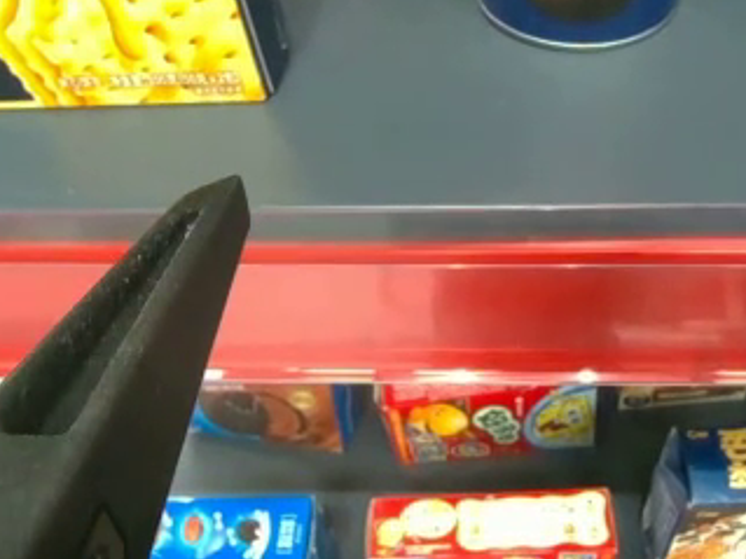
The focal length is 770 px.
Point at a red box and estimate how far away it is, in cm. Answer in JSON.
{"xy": [450, 422], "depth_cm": 52.0}
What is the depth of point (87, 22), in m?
0.20
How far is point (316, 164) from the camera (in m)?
0.20
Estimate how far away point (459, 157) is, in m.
0.20
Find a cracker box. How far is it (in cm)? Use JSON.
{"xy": [513, 546], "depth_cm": 43.8}
